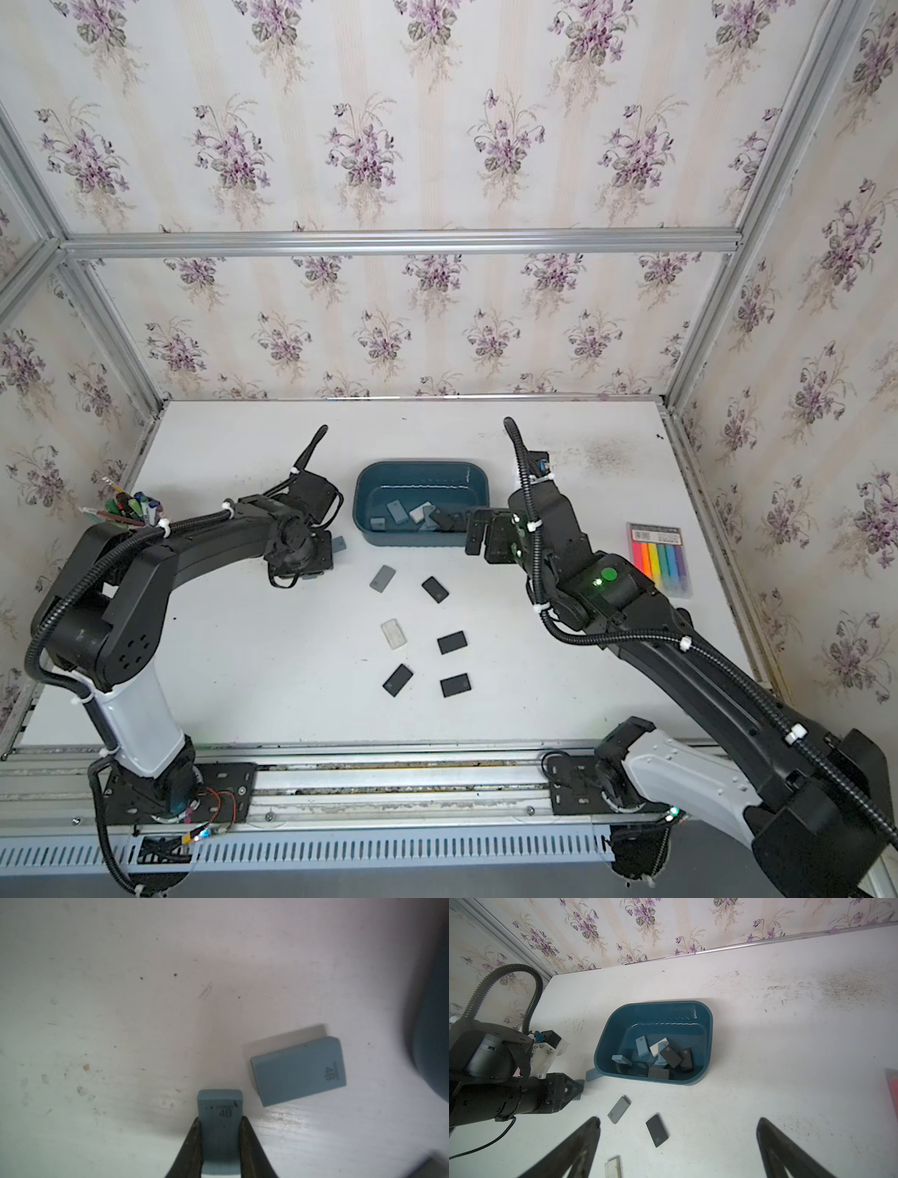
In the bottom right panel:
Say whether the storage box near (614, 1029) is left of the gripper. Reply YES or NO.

YES.

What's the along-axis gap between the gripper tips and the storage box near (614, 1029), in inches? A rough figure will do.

11 in more.

